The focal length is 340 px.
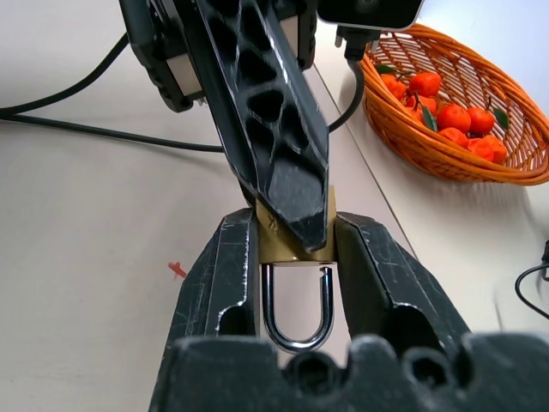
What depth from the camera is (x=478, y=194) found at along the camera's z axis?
16.47 inches

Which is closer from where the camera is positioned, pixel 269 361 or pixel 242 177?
pixel 269 361

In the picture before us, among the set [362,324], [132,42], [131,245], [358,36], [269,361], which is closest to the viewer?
[269,361]

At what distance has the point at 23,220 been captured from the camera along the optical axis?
207mm

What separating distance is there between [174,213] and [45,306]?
98mm

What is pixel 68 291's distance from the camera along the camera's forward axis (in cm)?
19.4

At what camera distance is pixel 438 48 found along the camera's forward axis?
49.2 cm

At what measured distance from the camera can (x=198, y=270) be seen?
0.224 ft

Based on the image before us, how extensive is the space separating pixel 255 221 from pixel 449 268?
30.4 centimetres

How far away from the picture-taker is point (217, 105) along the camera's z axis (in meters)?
0.091

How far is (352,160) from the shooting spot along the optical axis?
0.368 meters

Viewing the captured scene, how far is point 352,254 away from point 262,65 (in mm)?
53

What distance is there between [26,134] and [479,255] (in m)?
0.425

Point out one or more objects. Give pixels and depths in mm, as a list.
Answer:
- small gold-brass padlock [295, 244]: 88 mm

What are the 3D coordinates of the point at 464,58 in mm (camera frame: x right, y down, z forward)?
(283, -215, 493)

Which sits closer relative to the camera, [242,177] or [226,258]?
[226,258]

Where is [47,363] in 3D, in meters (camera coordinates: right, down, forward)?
(-0.116, 0.082, 0.172)

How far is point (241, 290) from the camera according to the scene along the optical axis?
6.3cm
